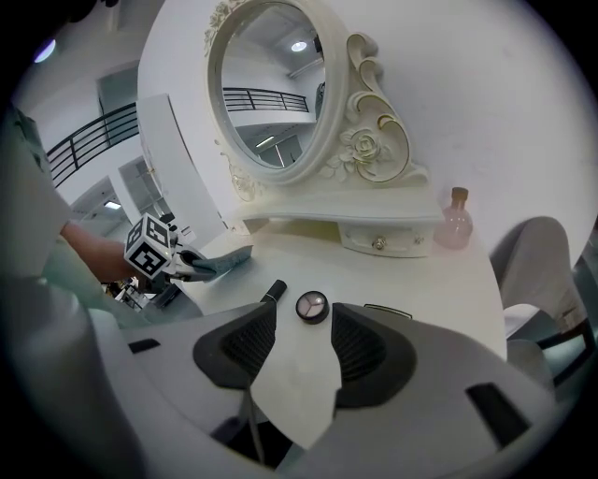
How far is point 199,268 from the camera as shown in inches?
10.91

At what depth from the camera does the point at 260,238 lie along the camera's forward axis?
502 millimetres

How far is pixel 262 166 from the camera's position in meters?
0.47

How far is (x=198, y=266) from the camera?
27.8 centimetres

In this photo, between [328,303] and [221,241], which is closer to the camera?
[328,303]

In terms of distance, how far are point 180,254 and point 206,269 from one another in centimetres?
6.9

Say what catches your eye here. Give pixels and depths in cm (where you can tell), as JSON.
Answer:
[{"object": "ornate oval mirror", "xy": [272, 88]}, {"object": "round compact", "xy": [312, 306], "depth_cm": 19.5}, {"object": "small pink bottle", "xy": [454, 221]}, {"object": "lipstick", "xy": [274, 293], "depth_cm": 23.9}]

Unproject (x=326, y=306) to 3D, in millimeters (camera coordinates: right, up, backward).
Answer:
(36, -101, -190)

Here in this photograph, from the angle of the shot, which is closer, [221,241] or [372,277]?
[372,277]

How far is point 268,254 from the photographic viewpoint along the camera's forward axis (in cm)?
39.5

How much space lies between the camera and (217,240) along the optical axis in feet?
2.12

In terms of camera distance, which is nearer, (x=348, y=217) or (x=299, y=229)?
(x=348, y=217)

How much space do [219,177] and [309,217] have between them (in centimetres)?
69.8

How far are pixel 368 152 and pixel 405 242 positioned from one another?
0.605 feet

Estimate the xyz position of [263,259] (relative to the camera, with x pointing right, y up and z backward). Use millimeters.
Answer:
(-104, -64, -378)

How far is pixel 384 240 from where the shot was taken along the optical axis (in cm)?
22.0

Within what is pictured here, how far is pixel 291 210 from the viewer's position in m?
0.35

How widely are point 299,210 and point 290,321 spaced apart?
0.24 metres
